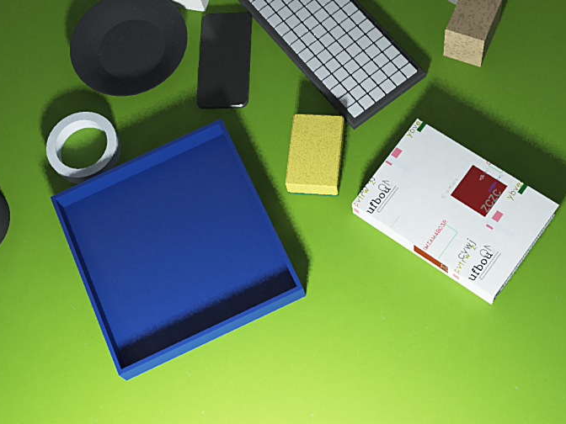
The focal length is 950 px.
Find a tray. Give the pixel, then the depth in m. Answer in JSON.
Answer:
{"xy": [175, 249], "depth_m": 1.297}

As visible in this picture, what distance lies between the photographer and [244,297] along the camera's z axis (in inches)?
49.65

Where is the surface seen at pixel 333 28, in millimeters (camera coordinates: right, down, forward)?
(72, -266, 1376)

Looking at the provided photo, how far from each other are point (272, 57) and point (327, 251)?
1.017 ft

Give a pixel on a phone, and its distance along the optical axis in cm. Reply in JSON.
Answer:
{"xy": [224, 60], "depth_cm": 138.5}

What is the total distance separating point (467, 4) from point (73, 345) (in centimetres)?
70.3

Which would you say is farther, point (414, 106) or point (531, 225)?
point (414, 106)

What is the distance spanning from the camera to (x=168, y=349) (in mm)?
1214

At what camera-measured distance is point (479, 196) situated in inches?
48.70

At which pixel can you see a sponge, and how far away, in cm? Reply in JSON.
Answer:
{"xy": [315, 155], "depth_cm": 128.7}

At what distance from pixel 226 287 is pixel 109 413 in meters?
0.222

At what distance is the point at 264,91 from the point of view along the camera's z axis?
4.493 ft

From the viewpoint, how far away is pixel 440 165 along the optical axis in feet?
4.129

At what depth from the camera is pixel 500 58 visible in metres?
1.342

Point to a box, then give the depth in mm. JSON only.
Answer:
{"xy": [472, 29], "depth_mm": 1284}

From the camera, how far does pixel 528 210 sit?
4.010ft

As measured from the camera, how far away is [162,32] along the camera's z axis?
141.9 cm

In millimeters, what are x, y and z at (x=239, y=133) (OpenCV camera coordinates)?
(-61, -112, 1350)

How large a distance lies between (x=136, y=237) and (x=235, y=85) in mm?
261
